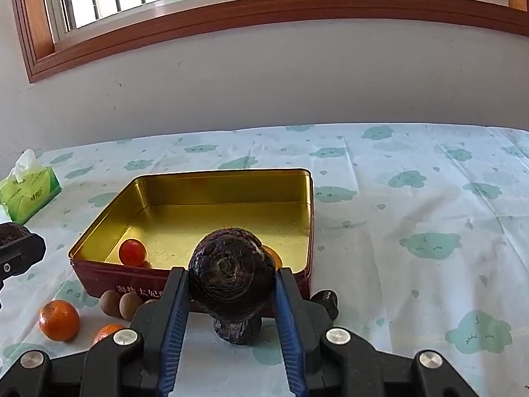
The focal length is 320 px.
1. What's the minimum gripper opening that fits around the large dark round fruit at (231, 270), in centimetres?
3.3
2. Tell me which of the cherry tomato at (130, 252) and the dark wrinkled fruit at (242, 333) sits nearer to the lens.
dark wrinkled fruit
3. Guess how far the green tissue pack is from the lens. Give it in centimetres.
49.4
